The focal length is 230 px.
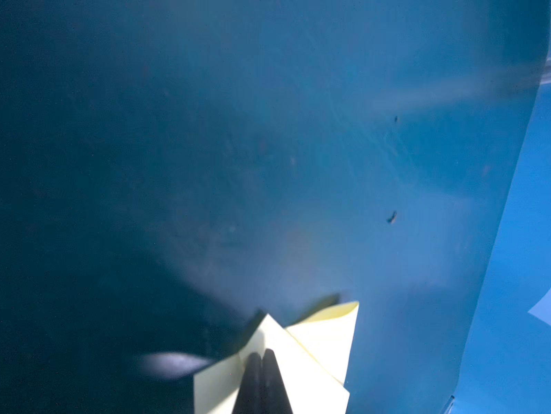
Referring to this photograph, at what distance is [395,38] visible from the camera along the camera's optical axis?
0.13 m

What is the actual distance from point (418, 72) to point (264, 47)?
12.3 cm

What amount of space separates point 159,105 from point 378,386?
0.24 metres

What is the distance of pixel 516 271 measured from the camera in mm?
454

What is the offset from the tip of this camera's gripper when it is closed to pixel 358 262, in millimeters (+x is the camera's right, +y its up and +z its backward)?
(54, 25, -45)

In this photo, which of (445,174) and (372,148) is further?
(445,174)

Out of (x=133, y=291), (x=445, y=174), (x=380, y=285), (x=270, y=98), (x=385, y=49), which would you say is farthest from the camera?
(x=445, y=174)

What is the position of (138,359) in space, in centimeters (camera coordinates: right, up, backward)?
(-4.1, -4.3, -6.5)

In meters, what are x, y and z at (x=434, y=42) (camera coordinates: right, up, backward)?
(0.103, 0.100, -0.162)

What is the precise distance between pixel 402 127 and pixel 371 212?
5.5 centimetres

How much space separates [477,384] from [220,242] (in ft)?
2.19

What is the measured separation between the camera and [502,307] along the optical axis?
1.512ft

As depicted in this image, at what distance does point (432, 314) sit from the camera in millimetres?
260

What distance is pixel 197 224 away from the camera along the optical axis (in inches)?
2.83

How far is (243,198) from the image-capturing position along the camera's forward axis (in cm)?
8.2

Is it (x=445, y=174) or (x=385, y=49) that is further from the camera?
(x=445, y=174)

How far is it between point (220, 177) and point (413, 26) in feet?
0.48

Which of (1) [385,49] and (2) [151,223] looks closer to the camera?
(2) [151,223]

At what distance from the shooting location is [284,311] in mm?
101

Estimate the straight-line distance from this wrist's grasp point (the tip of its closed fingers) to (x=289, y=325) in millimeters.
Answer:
19

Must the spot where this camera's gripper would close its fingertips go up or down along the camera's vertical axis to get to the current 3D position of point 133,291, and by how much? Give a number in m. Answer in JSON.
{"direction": "up", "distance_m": 0.033}

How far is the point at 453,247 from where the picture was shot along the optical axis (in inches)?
10.73

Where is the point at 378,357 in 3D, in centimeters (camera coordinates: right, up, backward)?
(8.1, -11.1, -18.2)

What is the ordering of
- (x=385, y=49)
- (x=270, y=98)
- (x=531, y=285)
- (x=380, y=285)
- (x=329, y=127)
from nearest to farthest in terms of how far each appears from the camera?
(x=270, y=98) → (x=329, y=127) → (x=385, y=49) → (x=380, y=285) → (x=531, y=285)

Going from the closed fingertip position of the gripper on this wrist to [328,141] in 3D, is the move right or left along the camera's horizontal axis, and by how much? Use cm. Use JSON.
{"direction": "right", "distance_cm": 3.0}

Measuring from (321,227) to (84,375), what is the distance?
0.10 metres

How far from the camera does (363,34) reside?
0.11 m
